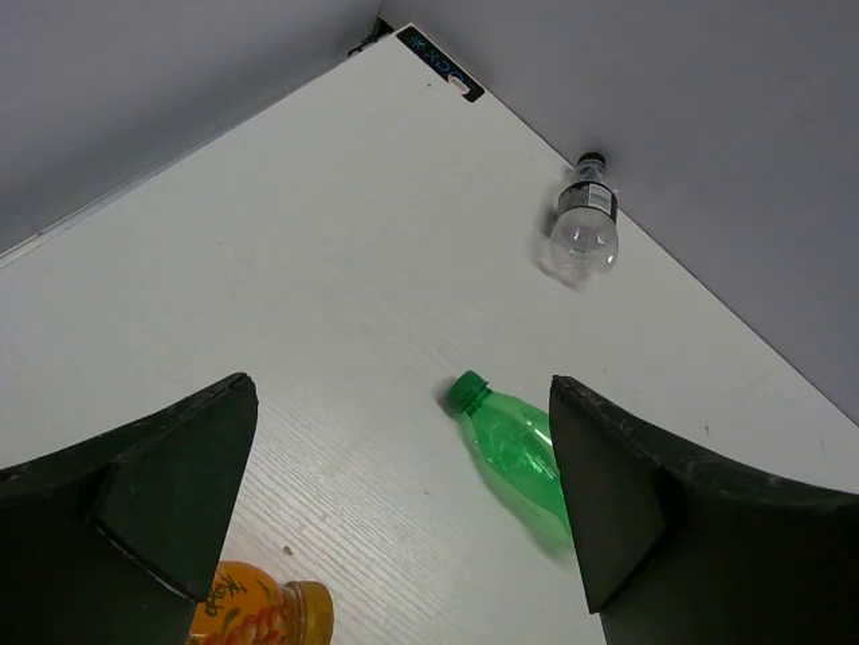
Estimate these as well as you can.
(1) To back away from the dark-capped bottle seen at (584, 231), should the gripper move toward the right or left side of the image?
Solution: left
(2) Which of the dark-capped bottle seen at (584, 231) or the green bottle seen at (517, 450) leaves more empty space between itself and the bottom of the image?
Solution: the dark-capped bottle
